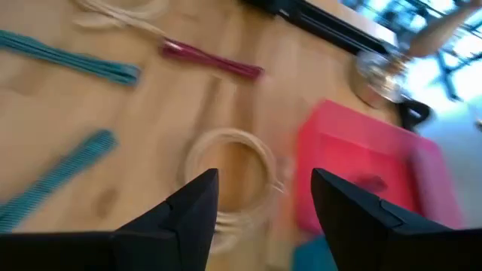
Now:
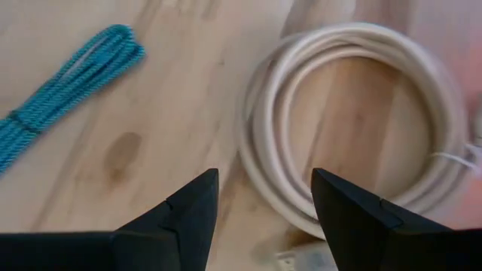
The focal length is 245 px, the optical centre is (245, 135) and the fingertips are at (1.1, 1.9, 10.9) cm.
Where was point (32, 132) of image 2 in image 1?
[46, 192]
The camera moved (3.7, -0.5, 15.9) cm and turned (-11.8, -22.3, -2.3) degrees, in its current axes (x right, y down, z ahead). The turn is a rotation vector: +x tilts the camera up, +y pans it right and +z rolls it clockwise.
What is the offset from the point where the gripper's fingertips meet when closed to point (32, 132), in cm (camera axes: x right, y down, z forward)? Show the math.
In image 1: (46, 192)
Lens distortion: small
Without the rotation = (46, 192) rotated by (11.8, 22.3, 2.3) degrees = (173, 130)
Shift in x = 173 - 32 = 141 px
Pixels from centre = 173 - 245 = -72 px
Depth = (focal length · move right - pixels from centre · move ahead) / shift = (245 · 3.7 - (-72) · 15.9) / 141 = (906.5 - (-1144.8)) / 141 = 2051.3 / 141 = 14.5 cm
Right of the camera ≈ -12.9 cm
Down from the camera ≈ -0.2 cm
Offset = (right, down, depth) - fingertips = (-12.9, -0.2, 14.5) - (1.1, 1.9, 10.9) = (-14.0, -2.1, 3.6) cm
Is that point where the fingertips would close? no
